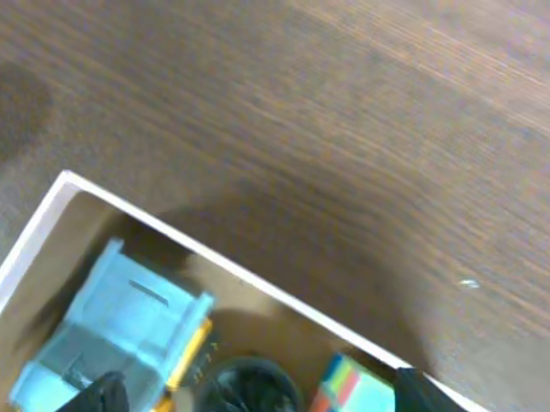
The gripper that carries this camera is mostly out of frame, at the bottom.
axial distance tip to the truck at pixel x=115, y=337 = 62 mm
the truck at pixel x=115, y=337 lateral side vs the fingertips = left
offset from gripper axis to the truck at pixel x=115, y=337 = 51 mm left; 32 mm down
